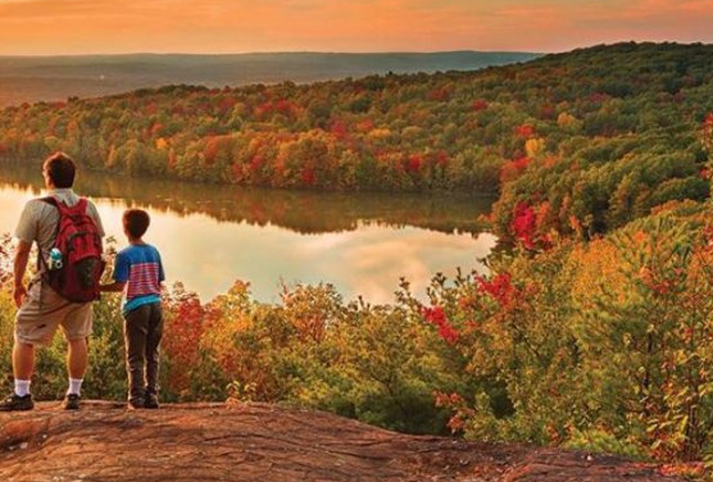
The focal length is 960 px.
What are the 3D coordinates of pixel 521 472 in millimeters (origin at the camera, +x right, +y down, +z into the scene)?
(1340, 1893, 7962)

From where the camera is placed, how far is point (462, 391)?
22.5m

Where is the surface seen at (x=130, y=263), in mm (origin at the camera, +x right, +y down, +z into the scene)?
(-2246, 223, 9440)

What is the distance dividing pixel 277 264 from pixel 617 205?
25.7 metres

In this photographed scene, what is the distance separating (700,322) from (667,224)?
8.32 feet

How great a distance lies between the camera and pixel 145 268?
949cm

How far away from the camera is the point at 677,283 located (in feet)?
49.8

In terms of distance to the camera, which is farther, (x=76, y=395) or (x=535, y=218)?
(x=535, y=218)

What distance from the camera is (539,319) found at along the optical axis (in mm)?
20910

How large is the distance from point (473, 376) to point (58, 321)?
15312 mm

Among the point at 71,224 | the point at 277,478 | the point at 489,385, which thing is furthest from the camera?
the point at 489,385

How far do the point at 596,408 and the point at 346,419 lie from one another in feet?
25.1

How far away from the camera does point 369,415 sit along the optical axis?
21.2 m

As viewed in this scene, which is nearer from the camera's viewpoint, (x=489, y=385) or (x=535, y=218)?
(x=489, y=385)

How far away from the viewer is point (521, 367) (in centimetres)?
2107

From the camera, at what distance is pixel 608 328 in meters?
15.7

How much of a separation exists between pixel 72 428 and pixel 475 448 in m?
3.61

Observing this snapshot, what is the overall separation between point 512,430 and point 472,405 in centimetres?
527

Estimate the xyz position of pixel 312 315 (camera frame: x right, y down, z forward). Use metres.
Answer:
(-1.72, 2.91, 37.21)

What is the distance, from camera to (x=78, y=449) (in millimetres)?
7989

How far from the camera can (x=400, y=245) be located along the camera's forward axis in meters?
77.1

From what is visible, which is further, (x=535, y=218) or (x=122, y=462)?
(x=535, y=218)

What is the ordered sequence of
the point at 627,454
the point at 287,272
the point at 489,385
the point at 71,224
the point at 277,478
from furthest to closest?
the point at 287,272
the point at 489,385
the point at 627,454
the point at 71,224
the point at 277,478
